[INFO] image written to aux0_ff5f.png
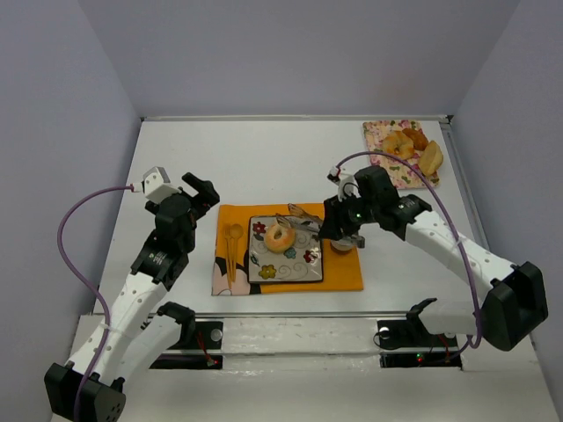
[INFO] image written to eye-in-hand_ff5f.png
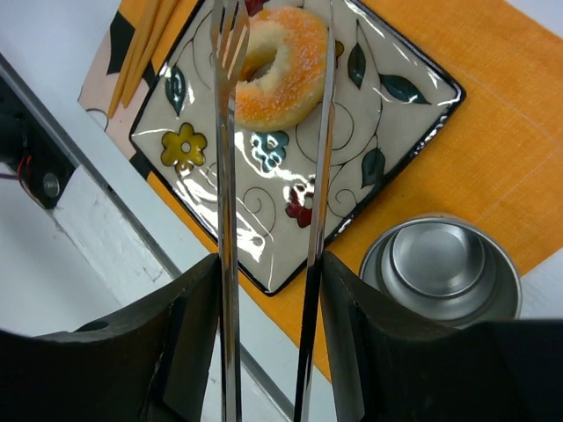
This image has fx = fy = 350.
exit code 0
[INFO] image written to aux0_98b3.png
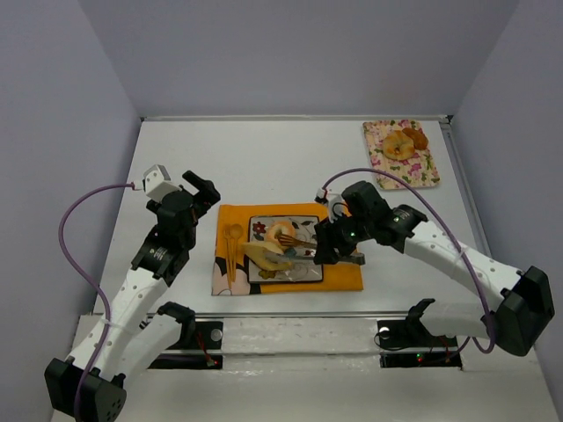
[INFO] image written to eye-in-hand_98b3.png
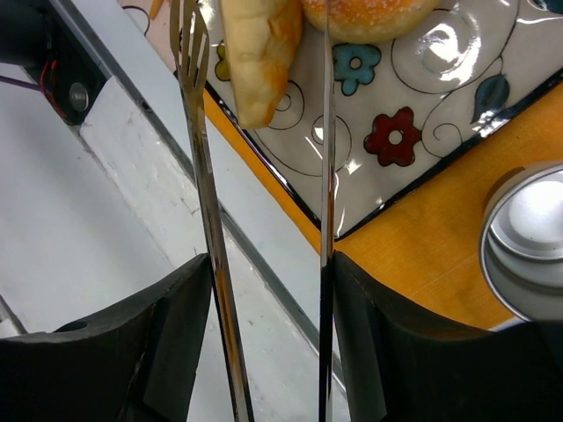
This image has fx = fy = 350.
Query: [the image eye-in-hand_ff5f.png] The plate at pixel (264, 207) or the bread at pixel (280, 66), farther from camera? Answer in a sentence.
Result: The plate, it's more distant.
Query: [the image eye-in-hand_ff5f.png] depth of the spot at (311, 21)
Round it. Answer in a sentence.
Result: The camera is 23 centimeters from the spot at (311, 21).
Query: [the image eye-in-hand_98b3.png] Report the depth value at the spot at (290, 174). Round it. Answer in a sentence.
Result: The camera is 27 centimeters from the spot at (290, 174).
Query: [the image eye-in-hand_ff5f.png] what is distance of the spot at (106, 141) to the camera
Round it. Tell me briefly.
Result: Roughly 38 centimeters.
